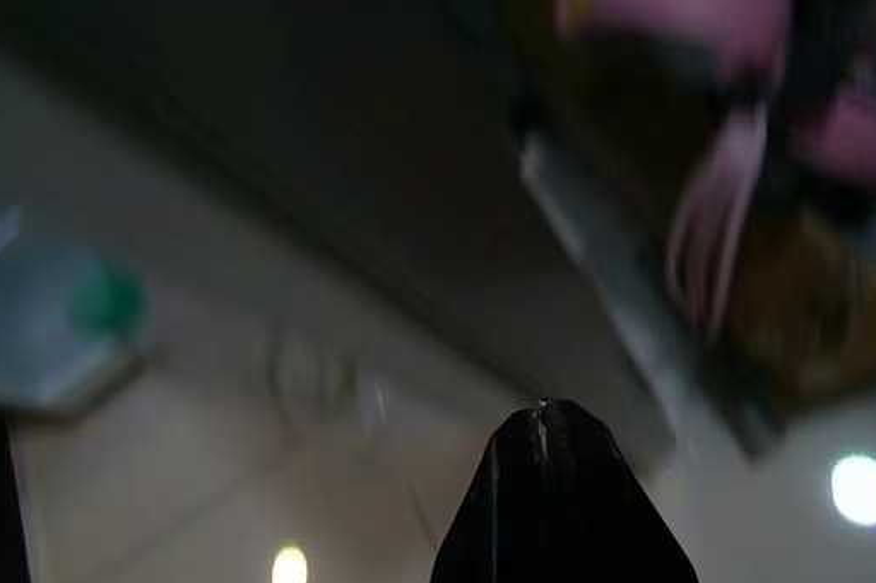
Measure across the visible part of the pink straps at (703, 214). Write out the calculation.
True span: about 4.6 cm
Edges: (676, 208), (745, 225)
Span in pixels = sqrt((745 - 676)^2 + (225 - 208)^2) = 71 px
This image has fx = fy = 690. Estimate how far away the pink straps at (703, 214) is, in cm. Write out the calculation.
Depth = focal length * true span / span in pixels = 690 * 4.6 / 71 = 44.7 cm
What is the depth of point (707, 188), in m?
0.436
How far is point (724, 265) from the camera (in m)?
0.478
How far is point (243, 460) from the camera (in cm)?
93.7
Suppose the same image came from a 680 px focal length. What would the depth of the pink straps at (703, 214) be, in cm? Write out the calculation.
Depth = focal length * true span / span in pixels = 680 * 4.6 / 71 = 44.1 cm
